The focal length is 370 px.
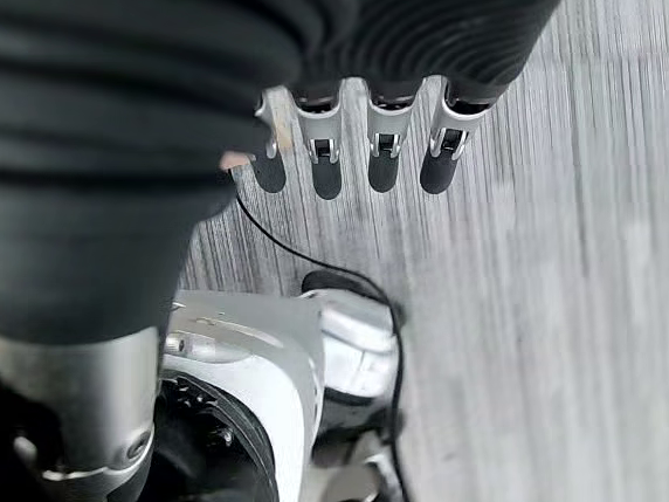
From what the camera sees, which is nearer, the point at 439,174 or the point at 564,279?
the point at 439,174

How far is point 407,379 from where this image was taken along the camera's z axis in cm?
63.9

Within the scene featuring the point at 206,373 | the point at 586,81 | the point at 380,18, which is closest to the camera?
the point at 380,18

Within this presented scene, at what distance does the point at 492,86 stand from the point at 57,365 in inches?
4.81

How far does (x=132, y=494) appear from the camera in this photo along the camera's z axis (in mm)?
90

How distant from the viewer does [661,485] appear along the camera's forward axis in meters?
0.653

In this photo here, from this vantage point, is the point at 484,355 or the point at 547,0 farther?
the point at 484,355

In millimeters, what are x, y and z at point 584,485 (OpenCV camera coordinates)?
(437, 411, 652)

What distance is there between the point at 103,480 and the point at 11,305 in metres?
0.053

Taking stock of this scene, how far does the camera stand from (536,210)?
0.631m

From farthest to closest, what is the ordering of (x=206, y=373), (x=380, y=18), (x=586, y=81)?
(x=586, y=81), (x=206, y=373), (x=380, y=18)

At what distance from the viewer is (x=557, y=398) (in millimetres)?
645

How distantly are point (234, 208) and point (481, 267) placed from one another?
16.74 inches

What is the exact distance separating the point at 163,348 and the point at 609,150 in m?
0.742

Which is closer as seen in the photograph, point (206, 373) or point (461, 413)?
point (206, 373)

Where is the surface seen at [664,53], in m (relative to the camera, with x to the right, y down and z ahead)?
(0.512, -0.306, 0.623)

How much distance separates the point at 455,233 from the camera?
63.0 centimetres

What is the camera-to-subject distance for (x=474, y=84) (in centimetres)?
10.4

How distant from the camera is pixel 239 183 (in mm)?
626

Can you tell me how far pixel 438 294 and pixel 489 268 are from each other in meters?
0.093

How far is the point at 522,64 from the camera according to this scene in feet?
0.337

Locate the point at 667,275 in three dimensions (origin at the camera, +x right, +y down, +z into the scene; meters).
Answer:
(0.540, 0.042, 0.637)

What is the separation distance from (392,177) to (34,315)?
0.181 m
